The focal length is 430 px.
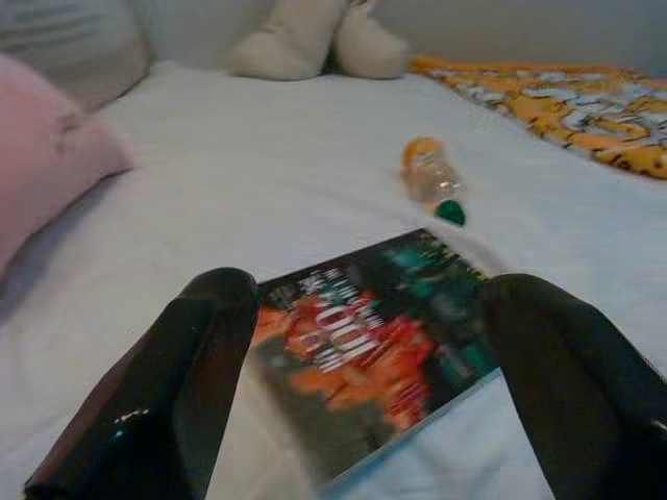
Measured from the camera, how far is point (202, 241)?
416mm

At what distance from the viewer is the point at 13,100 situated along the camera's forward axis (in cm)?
36.6

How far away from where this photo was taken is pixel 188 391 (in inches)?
2.45

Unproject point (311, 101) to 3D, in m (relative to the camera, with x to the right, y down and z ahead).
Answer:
(-0.061, -0.320, 0.909)

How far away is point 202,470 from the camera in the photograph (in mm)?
72

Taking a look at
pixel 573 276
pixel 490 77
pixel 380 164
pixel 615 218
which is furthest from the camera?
pixel 490 77

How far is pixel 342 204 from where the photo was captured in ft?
1.634

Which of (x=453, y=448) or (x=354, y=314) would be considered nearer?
(x=453, y=448)

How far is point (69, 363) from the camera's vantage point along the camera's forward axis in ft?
0.922

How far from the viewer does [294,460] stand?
245 mm

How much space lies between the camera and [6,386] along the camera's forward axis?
26.1 centimetres

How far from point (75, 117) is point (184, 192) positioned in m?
0.132

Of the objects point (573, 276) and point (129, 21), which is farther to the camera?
point (129, 21)

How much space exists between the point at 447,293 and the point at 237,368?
27.9 centimetres

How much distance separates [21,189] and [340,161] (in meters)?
0.390

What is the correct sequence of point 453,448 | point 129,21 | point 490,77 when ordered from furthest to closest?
point 490,77, point 129,21, point 453,448

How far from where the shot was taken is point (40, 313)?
0.316 meters

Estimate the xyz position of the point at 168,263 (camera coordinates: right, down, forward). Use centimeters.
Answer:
(-15.3, 1.0, 38.1)

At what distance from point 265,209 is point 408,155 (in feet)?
0.711

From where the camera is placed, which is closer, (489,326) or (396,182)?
(489,326)

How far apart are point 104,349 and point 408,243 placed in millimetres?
260

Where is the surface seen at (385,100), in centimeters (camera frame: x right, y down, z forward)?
(10.1, -33.6, 95.0)

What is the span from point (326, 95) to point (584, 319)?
95.8cm
